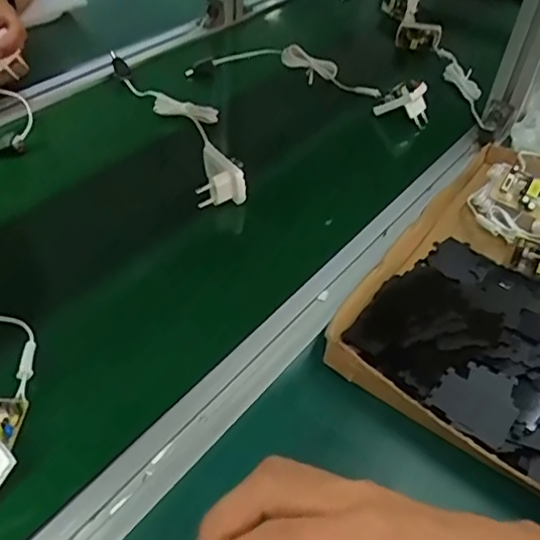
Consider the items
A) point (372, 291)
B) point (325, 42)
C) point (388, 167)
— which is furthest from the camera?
point (325, 42)

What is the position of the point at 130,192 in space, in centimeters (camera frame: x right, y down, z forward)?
(-21.3, -11.8, 87.3)

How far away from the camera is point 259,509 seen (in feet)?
0.799

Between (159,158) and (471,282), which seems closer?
(471,282)

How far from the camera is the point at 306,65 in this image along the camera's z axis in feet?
2.469

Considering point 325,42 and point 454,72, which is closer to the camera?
point 454,72

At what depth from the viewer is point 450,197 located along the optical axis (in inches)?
21.30

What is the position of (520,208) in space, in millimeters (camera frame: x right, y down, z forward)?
(234, -58, 534)

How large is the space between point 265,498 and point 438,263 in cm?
31.7

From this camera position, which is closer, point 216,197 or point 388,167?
point 216,197

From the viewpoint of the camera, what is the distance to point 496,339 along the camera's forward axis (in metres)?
0.420

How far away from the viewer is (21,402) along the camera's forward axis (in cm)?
38.7

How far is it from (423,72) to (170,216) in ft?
1.437

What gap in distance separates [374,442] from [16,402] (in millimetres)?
251

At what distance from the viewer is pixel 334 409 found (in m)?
0.426

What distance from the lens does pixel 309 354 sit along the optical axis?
428 mm

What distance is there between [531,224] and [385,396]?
25.2cm

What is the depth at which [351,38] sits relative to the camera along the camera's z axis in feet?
3.342

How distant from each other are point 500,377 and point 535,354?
0.132ft

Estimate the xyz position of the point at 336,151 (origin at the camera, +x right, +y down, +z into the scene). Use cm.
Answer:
(9.2, -16.3, 78.5)

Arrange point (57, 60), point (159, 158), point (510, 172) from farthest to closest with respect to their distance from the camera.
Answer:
point (57, 60), point (159, 158), point (510, 172)

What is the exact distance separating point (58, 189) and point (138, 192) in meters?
0.126

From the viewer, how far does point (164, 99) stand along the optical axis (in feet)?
2.171
